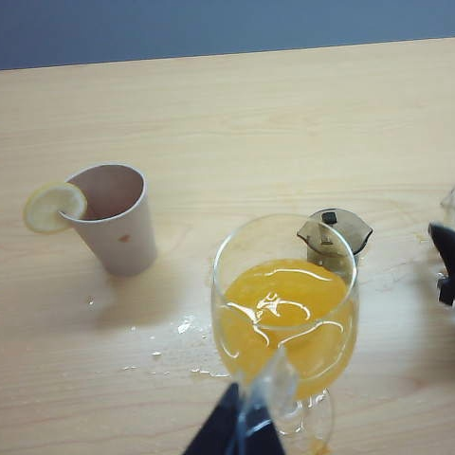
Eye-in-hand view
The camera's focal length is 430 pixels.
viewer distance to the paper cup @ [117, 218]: 360 millimetres
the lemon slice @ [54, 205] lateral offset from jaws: 184 millimetres to the left
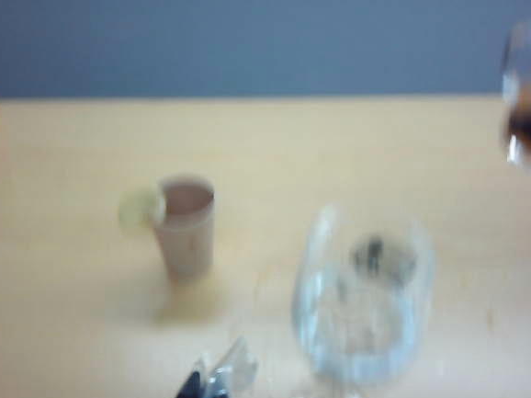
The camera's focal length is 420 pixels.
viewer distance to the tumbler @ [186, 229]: 407 millimetres
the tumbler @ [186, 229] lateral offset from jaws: 51 millimetres to the left
